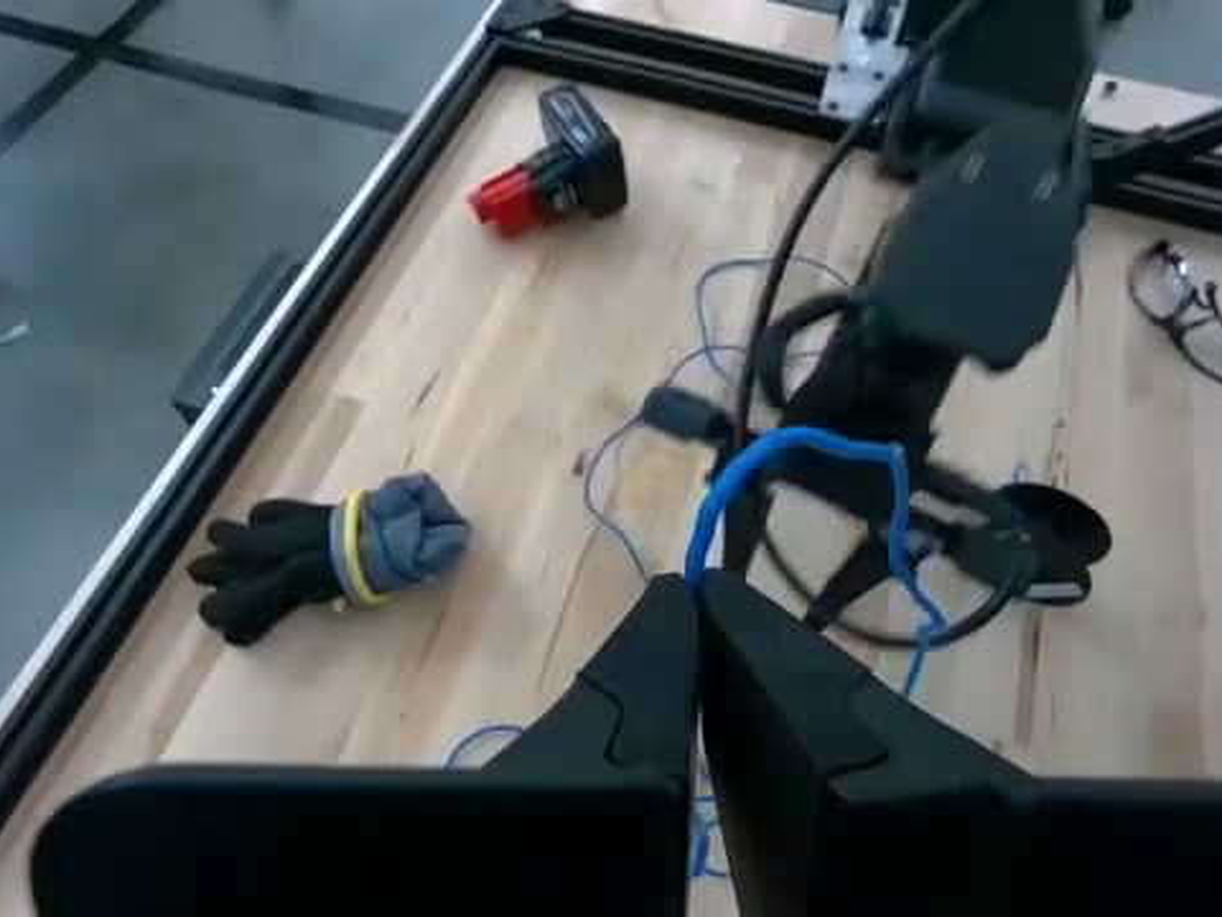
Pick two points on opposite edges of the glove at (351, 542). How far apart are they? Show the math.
Actual size ≈ 13.9 cm
Edge pixels: (210, 587), (453, 511)
Apparent size = √((453 − 210)² + (587 − 511)²) = 255 px
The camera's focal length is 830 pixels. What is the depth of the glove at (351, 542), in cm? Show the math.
Distance = focal length × actual size / apparent size = 830 × 13.9 / 255 = 45.2 cm
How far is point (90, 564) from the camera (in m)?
1.325
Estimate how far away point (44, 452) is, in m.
1.428
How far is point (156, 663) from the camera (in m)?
0.451
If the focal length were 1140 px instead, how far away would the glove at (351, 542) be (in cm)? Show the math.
Distance = focal length × actual size / apparent size = 1140 × 13.9 / 255 = 62.1 cm
